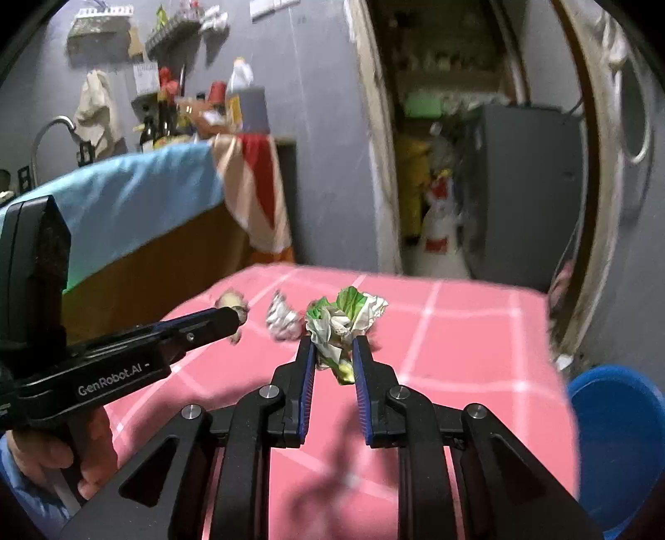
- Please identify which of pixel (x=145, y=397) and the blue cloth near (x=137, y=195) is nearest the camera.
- It's pixel (x=145, y=397).
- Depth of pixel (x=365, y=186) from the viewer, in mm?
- Close to 642 millimetres.
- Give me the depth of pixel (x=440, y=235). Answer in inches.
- Its depth is about 57.3 inches.
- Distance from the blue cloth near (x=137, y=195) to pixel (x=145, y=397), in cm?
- approx 25.6 centimetres
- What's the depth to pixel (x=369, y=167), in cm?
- Roughly 61.4 centimetres.
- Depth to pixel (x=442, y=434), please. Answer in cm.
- Around 6.1 centimetres.
